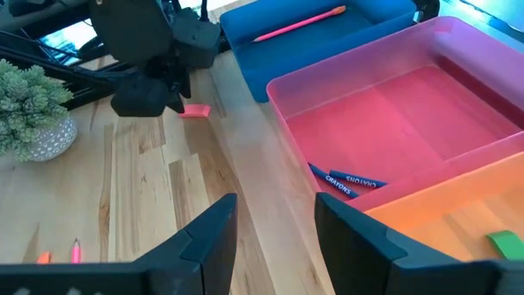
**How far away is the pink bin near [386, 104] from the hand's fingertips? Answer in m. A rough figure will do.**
Roughly 0.33 metres.

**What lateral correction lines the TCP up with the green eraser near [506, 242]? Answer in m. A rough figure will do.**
0.21 metres to the right.

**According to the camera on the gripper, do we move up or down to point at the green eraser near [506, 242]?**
Down.

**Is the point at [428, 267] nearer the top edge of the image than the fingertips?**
No.

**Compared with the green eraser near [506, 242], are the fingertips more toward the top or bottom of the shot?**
Top.

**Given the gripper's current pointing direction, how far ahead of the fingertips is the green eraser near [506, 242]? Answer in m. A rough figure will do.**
Roughly 0.11 metres.

